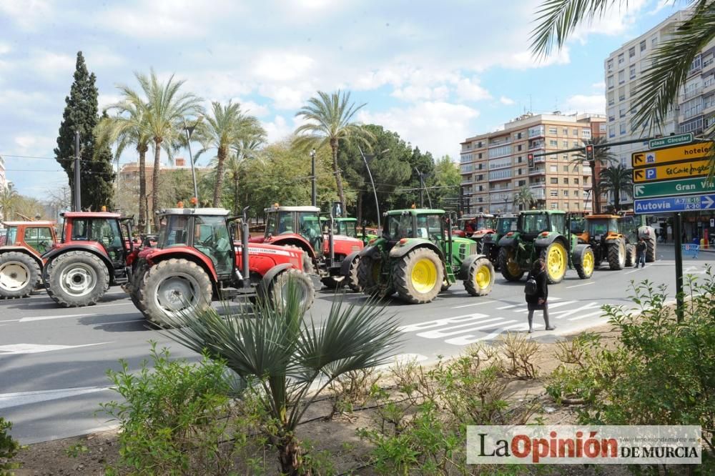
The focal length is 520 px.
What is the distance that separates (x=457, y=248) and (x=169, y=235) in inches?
282

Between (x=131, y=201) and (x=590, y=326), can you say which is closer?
(x=590, y=326)

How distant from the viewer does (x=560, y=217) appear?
16500 millimetres

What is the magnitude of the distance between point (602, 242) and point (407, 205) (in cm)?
3496

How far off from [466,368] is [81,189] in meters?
35.5

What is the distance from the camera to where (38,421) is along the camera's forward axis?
4.92 meters

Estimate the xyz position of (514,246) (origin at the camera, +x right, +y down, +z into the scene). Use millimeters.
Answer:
(4831, 253, 16047)

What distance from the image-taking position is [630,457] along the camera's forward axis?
9.71 feet

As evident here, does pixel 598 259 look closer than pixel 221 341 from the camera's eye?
No

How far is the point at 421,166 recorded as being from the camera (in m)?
59.1

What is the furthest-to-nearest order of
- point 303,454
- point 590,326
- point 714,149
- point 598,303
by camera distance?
1. point 598,303
2. point 590,326
3. point 714,149
4. point 303,454

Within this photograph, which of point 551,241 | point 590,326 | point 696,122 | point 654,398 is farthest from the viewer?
point 696,122

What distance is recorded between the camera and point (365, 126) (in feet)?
184

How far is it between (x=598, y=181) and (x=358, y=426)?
6636 centimetres

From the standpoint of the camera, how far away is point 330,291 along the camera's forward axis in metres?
14.9

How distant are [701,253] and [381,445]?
126 ft

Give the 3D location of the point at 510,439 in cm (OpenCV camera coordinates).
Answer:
(97, 128, 330)

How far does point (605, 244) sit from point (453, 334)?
45.0ft

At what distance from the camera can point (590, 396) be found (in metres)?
3.66

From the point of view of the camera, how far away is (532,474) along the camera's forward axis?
9.84 feet

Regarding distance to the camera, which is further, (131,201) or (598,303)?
(131,201)

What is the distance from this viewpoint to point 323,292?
14.7 m

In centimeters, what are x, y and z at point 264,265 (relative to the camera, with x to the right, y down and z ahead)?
(-192, 57, 1080)
